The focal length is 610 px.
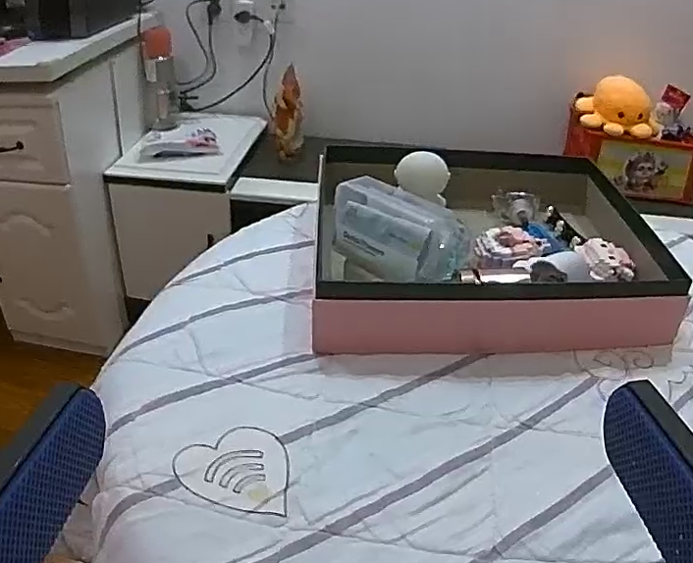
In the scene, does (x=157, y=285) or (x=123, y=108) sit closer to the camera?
(x=123, y=108)

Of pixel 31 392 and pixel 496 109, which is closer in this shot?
pixel 31 392

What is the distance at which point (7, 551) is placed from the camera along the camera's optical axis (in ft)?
0.240

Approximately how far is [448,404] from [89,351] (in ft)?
4.085

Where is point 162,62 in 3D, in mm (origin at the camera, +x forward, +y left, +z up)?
(1379, 459, 535)

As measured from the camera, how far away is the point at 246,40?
4.734ft

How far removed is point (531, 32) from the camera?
1.367 m

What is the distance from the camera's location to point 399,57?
56.71 inches

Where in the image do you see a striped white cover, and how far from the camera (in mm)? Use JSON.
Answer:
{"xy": [461, 507], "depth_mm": 311}

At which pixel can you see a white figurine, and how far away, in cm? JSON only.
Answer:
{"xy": [424, 174], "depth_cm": 52.3}

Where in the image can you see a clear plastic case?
[398,237]

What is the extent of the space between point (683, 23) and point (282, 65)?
3.526ft

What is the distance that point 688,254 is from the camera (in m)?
0.535

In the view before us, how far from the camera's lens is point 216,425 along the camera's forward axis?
35.1 cm

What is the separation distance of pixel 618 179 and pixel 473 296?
1.125 meters

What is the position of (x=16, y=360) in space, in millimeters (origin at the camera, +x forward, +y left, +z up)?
(1358, 828, -218)

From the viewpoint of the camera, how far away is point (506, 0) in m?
1.332

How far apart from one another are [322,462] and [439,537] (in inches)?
3.14

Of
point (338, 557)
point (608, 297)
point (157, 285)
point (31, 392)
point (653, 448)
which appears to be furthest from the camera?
point (157, 285)

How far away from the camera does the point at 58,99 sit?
1.045 metres
